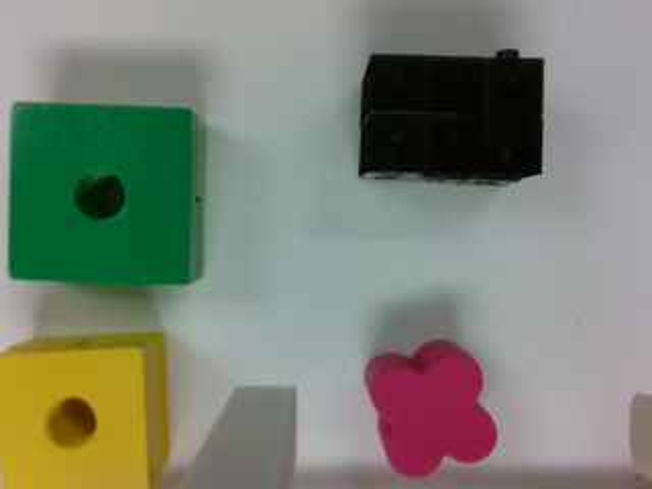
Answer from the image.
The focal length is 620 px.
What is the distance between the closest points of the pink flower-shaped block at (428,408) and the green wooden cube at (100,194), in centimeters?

About 7.1 centimeters.

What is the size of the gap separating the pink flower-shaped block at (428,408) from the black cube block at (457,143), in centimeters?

About 6.0 centimeters.

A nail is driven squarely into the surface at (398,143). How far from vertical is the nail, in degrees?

About 4°.

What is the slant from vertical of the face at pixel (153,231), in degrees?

About 88°.

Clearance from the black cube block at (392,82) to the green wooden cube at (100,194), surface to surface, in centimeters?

About 5.6 centimeters.

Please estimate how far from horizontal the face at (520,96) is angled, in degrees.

About 3°.

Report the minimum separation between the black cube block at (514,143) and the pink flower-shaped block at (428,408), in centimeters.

About 6.0 centimeters.

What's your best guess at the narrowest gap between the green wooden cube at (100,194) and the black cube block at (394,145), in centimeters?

About 5.7 centimeters.

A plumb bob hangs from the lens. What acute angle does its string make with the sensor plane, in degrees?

About 87°.

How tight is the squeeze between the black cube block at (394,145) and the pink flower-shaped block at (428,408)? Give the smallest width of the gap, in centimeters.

About 6.2 centimeters.

